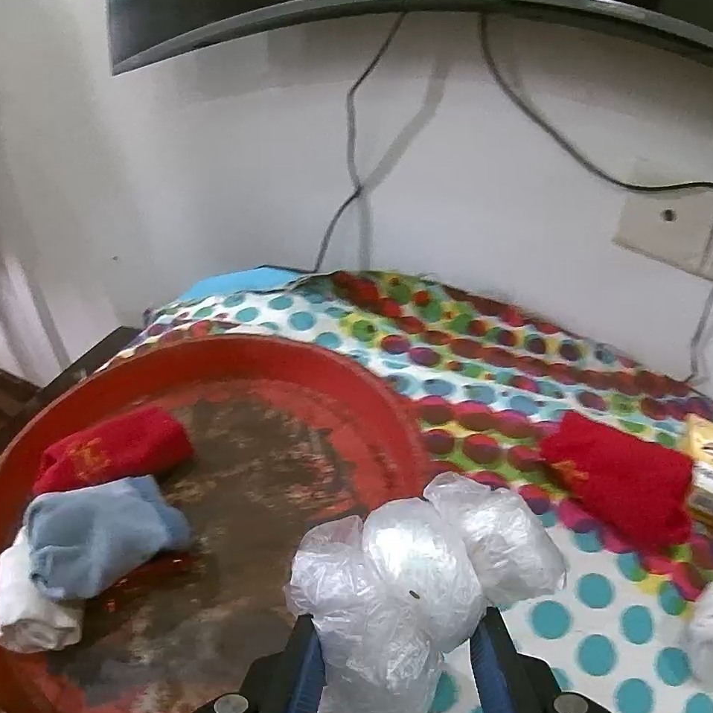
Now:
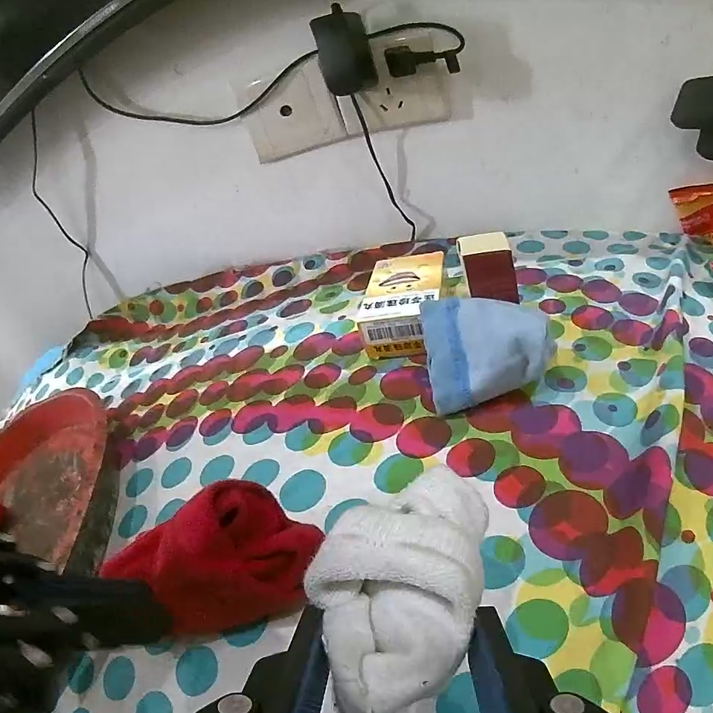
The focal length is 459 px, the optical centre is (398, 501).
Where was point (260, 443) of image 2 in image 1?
[591, 553]
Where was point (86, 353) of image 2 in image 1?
[317, 301]
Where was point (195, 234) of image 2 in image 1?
[499, 253]
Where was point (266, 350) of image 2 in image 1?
hidden
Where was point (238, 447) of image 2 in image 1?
[568, 546]
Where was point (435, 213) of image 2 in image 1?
out of view
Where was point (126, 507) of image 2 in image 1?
hidden
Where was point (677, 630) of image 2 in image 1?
out of view
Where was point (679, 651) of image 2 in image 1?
out of view
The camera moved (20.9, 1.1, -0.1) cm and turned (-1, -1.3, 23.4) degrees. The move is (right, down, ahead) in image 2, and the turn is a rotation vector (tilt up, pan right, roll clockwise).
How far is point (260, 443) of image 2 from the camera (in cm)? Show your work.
Match in image 1: (591, 553)
Lens distortion: too large to triangulate
Depth by eye ~ 26.2 cm
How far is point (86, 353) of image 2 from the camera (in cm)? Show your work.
Match in image 1: (317, 301)
Lens distortion: too large to triangulate
Depth by eye ~ 40.8 cm
